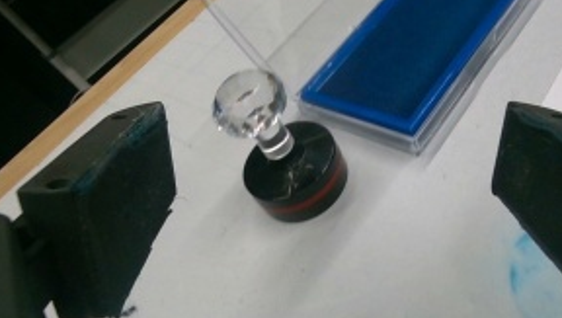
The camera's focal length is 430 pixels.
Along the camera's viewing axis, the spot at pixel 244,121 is 186 millimeters out.
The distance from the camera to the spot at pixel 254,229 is 231 millimeters.
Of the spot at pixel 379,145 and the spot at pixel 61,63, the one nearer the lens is the spot at pixel 379,145.
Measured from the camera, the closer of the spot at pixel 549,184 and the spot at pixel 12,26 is the spot at pixel 549,184.
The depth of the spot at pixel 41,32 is 1499 millimeters.
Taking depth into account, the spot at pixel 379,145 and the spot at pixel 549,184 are 146 millimeters apart.
